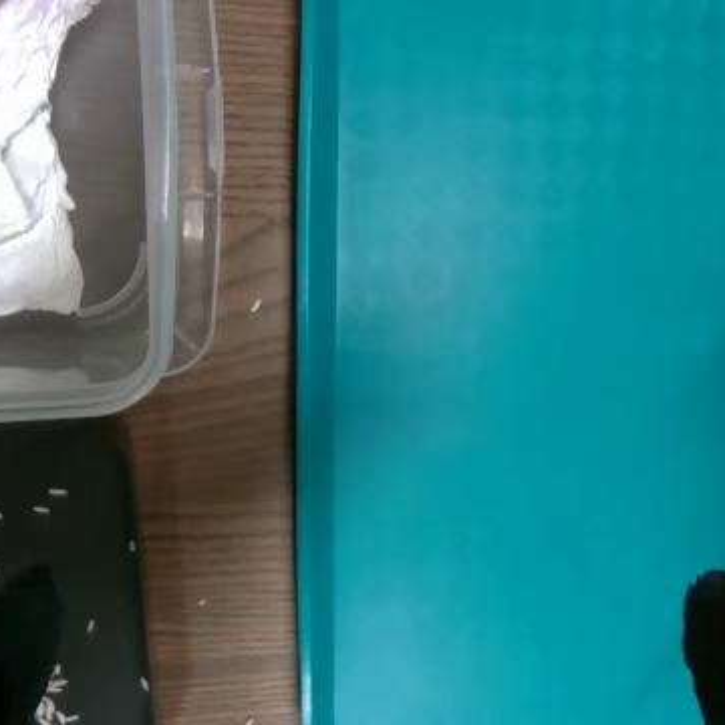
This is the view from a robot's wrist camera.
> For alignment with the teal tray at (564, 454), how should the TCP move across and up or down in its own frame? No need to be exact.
right 3 in / down 4 in
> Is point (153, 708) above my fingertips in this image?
no
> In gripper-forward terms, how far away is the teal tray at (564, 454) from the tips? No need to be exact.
approx. 7 in
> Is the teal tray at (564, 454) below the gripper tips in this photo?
no
